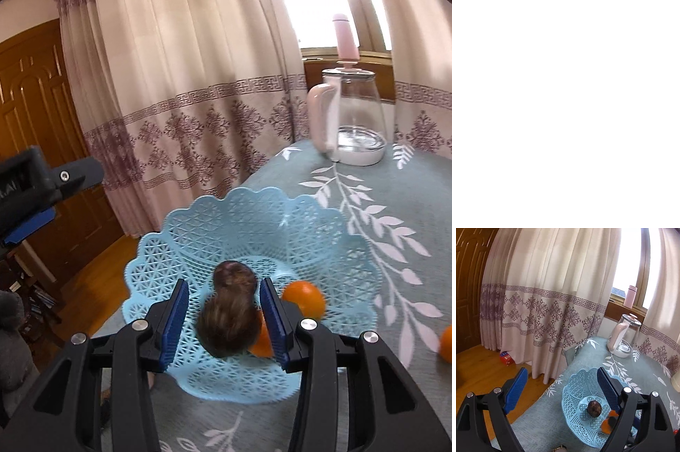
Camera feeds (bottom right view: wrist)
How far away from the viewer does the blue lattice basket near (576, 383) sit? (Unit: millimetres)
241 millimetres
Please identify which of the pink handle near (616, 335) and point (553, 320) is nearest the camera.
the pink handle near (616, 335)
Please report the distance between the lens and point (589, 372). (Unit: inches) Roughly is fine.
11 inches
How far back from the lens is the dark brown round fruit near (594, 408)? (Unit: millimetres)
190 millimetres
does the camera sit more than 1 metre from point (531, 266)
no
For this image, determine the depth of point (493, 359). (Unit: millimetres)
1105 millimetres
